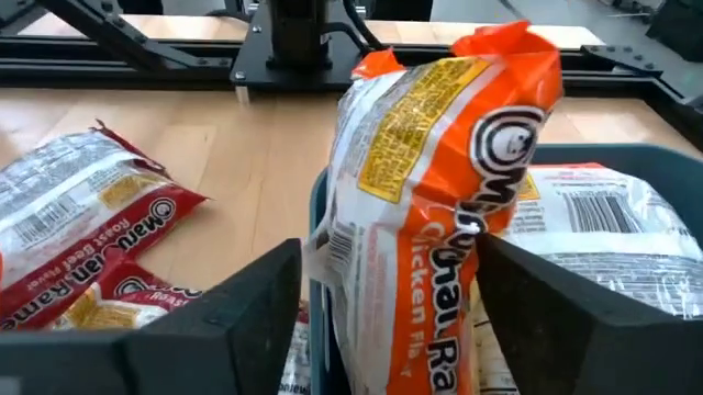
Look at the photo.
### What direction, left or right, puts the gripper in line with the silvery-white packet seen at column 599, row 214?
Right.

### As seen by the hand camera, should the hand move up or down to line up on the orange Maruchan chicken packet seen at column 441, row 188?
Up.

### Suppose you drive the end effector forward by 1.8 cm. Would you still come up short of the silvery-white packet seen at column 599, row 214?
Yes.

